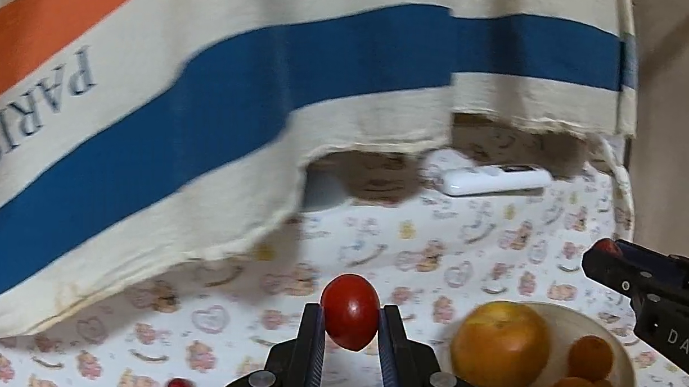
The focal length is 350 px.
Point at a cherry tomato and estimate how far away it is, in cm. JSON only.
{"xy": [351, 319], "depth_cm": 11.8}
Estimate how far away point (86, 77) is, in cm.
17.0
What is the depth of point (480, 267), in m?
0.376
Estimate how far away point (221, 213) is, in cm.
17.7
